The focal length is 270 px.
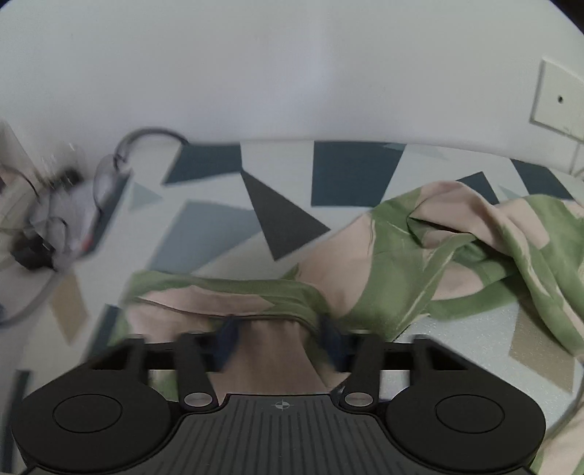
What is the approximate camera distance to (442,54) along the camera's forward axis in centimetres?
19.0

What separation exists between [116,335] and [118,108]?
0.317 meters

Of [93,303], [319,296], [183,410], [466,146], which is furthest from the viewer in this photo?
[466,146]

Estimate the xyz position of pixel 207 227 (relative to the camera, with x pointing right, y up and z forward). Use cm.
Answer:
(-6.7, 2.4, 24.5)

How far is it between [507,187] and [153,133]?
0.456 metres

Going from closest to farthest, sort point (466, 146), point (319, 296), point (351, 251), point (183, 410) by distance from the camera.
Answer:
point (183, 410) → point (319, 296) → point (351, 251) → point (466, 146)

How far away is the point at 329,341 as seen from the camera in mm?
106

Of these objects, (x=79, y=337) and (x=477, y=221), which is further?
(x=79, y=337)

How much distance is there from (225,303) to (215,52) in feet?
0.892

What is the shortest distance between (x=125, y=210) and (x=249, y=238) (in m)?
0.181

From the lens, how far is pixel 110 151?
1.190ft

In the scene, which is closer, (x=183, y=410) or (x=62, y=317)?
(x=183, y=410)

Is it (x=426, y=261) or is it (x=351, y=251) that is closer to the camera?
(x=426, y=261)

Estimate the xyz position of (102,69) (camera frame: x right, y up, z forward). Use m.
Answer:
(-0.242, 0.252, 0.247)

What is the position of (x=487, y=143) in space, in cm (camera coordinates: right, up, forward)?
(26.5, 14.0, 25.1)

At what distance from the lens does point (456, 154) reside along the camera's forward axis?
253mm

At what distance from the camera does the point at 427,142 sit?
0.277 metres

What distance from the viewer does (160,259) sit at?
9.19 inches

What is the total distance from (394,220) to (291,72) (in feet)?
0.646

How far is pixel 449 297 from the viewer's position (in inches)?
6.06

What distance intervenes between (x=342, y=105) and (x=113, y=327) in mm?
326

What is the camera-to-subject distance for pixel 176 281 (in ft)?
0.549

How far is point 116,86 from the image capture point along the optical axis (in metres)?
0.273
